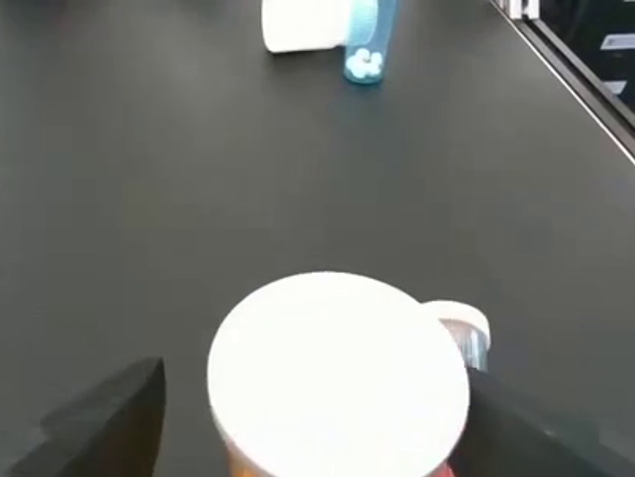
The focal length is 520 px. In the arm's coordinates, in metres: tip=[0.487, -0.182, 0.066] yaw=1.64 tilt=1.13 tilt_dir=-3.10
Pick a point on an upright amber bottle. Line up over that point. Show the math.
Upright amber bottle: pixel (339, 419)
Spot straight below the gripper: (300, 379)
Error right in the image ~ 0.003 m
Error up in the image ~ -0.020 m
Image right, in the arm's axes = (cos(yaw), sin(yaw)) = (cos(1.64), sin(1.64)) = (-0.069, 0.998)
Image up, in the arm's axes = (-sin(yaw), cos(yaw)) = (-0.998, -0.069)
Move = error right * image right + error up * image up = 0.003 * (-0.069, 0.998) + (-0.020) * (-0.998, -0.069) = (0.020, 0.004) m
Goal = tip + move = (0.487, -0.182) + (0.020, 0.004) = (0.507, -0.178) m
Distance to move = sqrt(0.020**2 + 0.004**2) = 0.02040 m
Already lined up (within 0.02 m)? 0.02040 >= 0.02, so no
